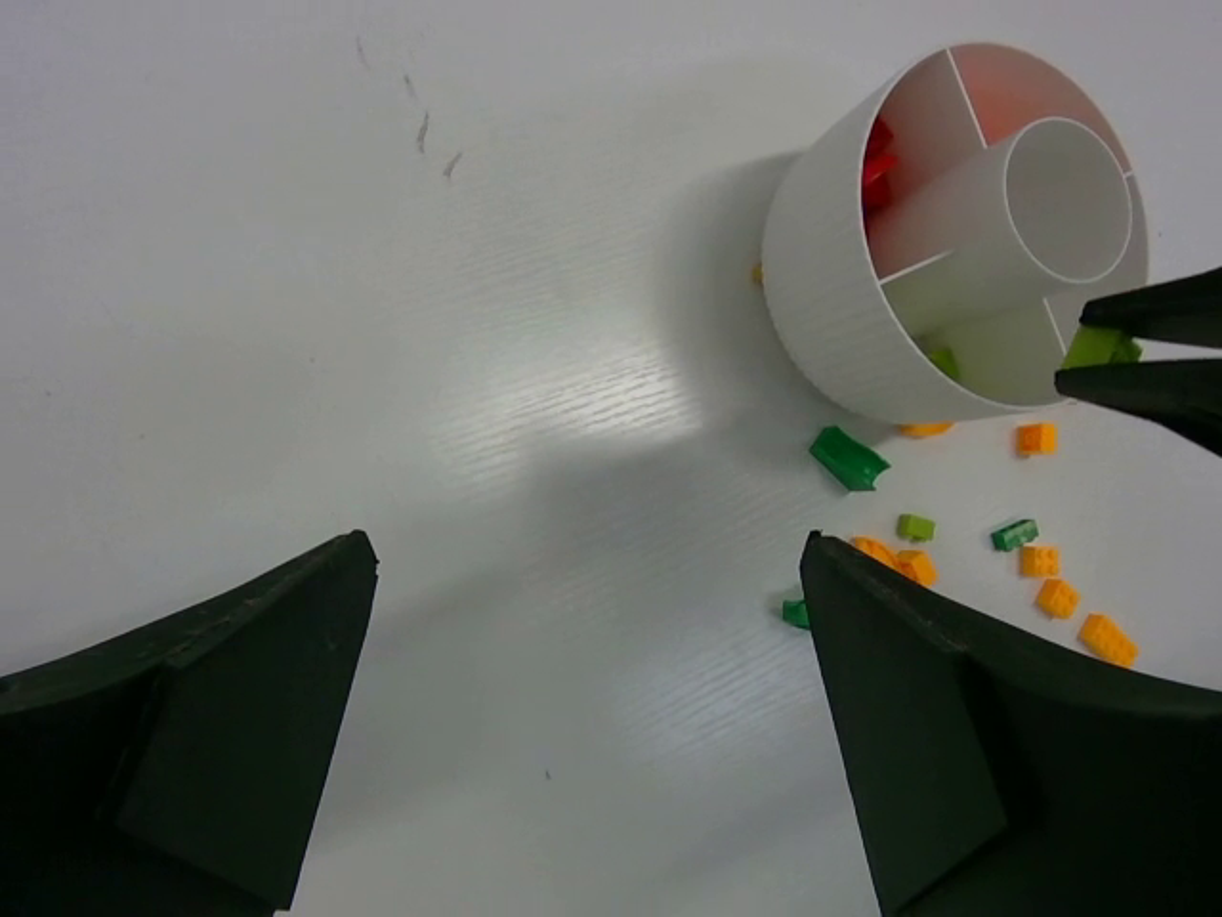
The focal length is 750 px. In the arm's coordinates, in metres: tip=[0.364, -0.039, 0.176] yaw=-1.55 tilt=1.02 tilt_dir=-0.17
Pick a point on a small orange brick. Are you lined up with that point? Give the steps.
Small orange brick: at (1100, 635)
Where the gripper would land if lowered vertically: (482, 552)
Error right in the image ≈ 0.335 m
Error up in the image ≈ -0.049 m
Image right, in the arm's axes = (cos(yaw), sin(yaw)) = (cos(-1.55), sin(-1.55)) = (0.021, -1.000)
Image up, in the arm's axes = (-sin(yaw), cos(yaw)) = (1.000, 0.021)
Move = error right × image right + error up × image up = 0.335 × (0.021, -1.000) + (-0.049) × (1.000, 0.021) = (-0.042, -0.336) m
Goal = tip + move = (0.364, -0.039) + (-0.042, -0.336) = (0.322, -0.375) m
Length of the move = √((-0.042)² + (-0.336)²) = 0.339 m
Lined up (within 0.02 m)? 0.339 ≥ 0.02, so no
